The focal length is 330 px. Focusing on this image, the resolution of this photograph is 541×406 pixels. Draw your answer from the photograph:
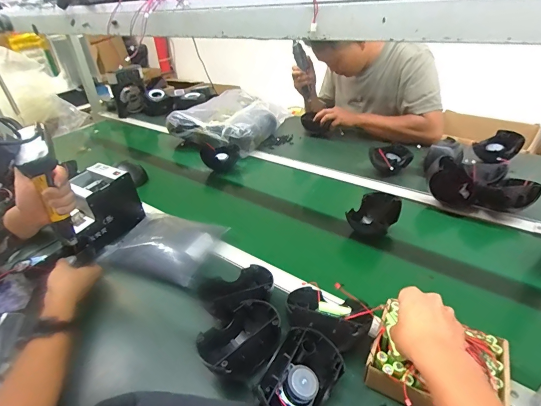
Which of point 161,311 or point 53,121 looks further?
point 53,121

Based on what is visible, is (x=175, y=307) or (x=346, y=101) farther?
(x=346, y=101)

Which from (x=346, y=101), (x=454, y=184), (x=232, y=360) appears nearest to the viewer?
(x=232, y=360)

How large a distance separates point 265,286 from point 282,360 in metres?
0.13

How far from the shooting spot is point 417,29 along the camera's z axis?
35.5 cm

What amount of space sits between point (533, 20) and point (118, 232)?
2.765ft

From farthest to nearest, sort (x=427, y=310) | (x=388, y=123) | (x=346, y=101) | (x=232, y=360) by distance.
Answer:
(x=346, y=101)
(x=388, y=123)
(x=232, y=360)
(x=427, y=310)

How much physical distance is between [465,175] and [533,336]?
1.355ft

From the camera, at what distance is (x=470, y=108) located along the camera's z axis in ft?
7.22

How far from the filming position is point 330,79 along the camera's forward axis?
1427 mm

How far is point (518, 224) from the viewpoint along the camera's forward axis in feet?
2.61

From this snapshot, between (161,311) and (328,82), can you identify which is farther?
(328,82)

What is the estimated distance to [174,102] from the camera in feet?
5.45

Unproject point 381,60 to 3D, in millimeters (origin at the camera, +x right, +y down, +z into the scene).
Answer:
(390, -506, 1199)

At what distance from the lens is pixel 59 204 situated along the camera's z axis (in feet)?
2.02

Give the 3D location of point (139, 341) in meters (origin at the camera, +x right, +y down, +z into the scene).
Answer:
(-0.288, 0.302, 0.705)

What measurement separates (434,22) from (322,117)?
2.981ft

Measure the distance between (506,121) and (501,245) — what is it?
1618 mm

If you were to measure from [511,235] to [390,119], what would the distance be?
551 millimetres

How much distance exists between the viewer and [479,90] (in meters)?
2.16

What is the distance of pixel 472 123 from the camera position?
7.242 feet

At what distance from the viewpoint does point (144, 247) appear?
725 mm

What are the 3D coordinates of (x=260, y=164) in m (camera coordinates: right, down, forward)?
(-0.041, -0.147, 1.256)
